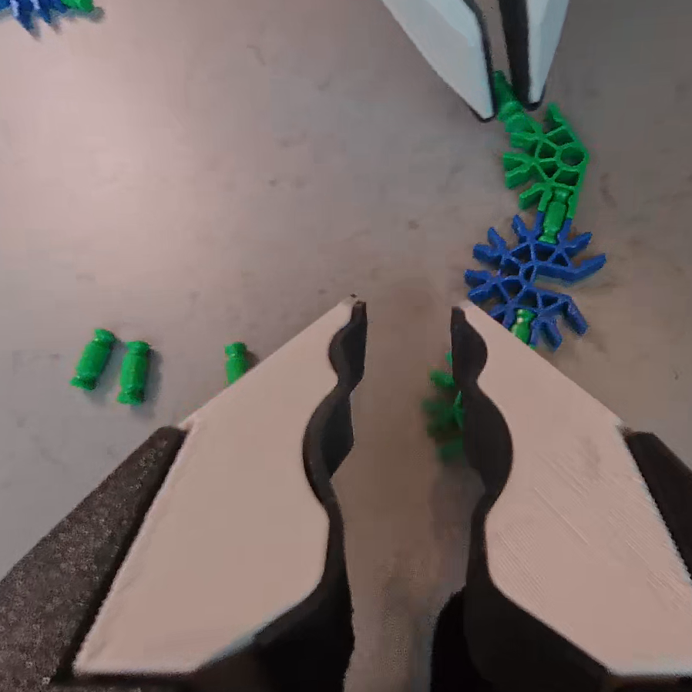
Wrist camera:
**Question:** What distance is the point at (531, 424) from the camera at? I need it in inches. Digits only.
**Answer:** 3.7

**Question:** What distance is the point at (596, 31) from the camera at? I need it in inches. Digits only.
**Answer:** 7.5

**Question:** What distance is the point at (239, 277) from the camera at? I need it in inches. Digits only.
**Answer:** 7.4

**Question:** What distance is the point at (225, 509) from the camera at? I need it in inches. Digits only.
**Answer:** 3.3

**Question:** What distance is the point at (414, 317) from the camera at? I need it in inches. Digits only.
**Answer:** 6.8

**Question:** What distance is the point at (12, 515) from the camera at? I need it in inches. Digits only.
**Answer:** 7.0

